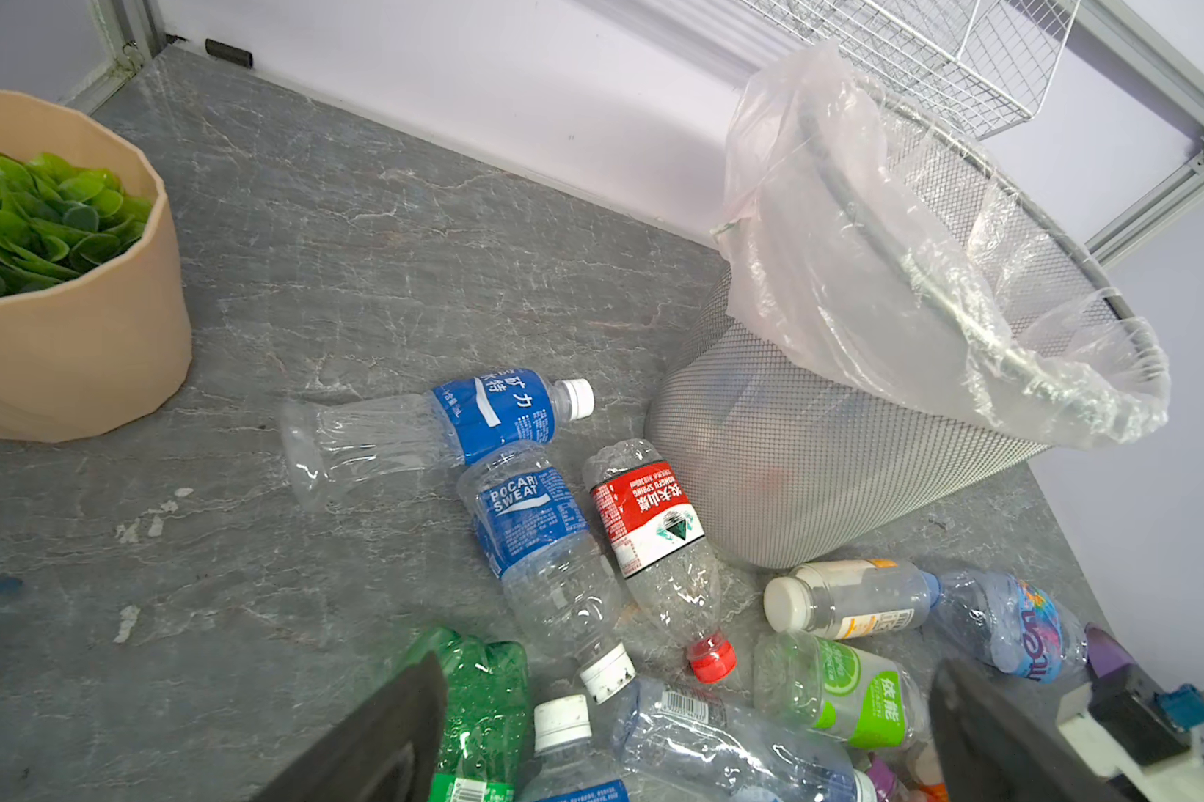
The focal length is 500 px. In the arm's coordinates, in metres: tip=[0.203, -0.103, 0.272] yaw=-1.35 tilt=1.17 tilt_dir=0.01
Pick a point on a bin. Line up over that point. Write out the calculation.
Bin: at (798, 451)
Where the gripper would land: (471, 781)
Error right in the image: about 0.141 m
Error up in the image: about 0.155 m
Image right, in the arm's axes = (cos(yaw), sin(yaw)) = (cos(-1.35), sin(-1.35)) = (0.219, -0.976)
Image up, in the arm's axes = (-sin(yaw), cos(yaw)) = (0.976, 0.219)
Move = error right * image right + error up * image up = 0.141 * (0.219, -0.976) + 0.155 * (0.976, 0.219) = (0.182, -0.104) m
New position = tip + move = (0.203, -0.103) + (0.182, -0.104) = (0.385, -0.207) m
Length of the move = sqrt(0.182^2 + (-0.104)^2) = 0.210 m
Lined up to begin with (within 0.02 m)? 0.210 >= 0.02, so no
